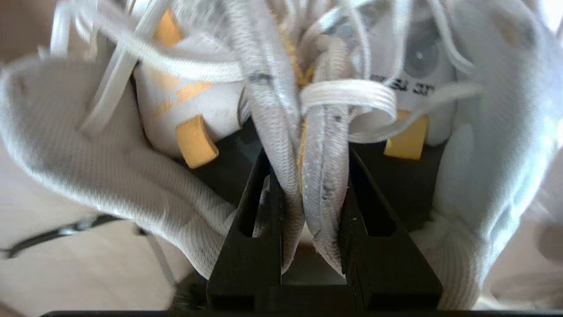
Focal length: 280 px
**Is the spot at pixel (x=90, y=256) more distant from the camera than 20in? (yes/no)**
Yes.

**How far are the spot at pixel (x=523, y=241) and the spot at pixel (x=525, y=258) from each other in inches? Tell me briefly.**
I'd say 3.0in.

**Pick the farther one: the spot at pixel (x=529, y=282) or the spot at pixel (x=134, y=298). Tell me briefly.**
The spot at pixel (x=134, y=298) is further.

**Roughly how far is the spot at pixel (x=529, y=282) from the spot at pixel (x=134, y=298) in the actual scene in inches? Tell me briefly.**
Around 44.9in.

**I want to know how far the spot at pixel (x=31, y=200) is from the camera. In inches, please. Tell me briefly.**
Somewhere near 25.6in.

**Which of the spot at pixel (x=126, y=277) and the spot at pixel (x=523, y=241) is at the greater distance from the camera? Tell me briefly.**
The spot at pixel (x=126, y=277) sits farther back.

